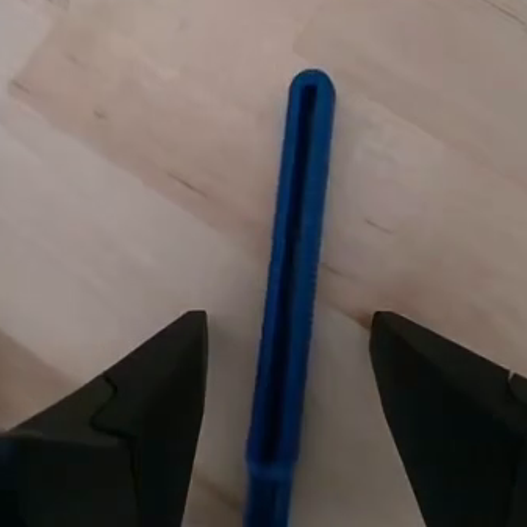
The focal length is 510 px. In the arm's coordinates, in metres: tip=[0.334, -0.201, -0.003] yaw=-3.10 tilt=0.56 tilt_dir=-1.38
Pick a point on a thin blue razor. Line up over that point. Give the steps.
Thin blue razor: pixel (299, 277)
Spot straight below the gripper: (293, 338)
Error right in the picture ≈ 0.002 m
Error up in the picture ≈ 0.013 m
Picture right, in the arm's axes = (cos(yaw), sin(yaw)) = (cos(-3.10), sin(-3.10)) = (-0.999, -0.042)
Picture up, in the arm's axes = (-sin(yaw), cos(yaw)) = (0.042, -0.999)
Move = error right × picture right + error up × picture up = 0.002 × (-0.999, -0.042) + 0.013 × (0.042, -0.999) = (-0.001, -0.013) m
Goal = tip + move = (0.334, -0.201) + (-0.001, -0.013) = (0.333, -0.214) m
Length of the move = √((-0.001)² + (-0.013)²) = 0.013 m
Already lined up (within 0.02 m)? 0.013 < 0.02, so yes
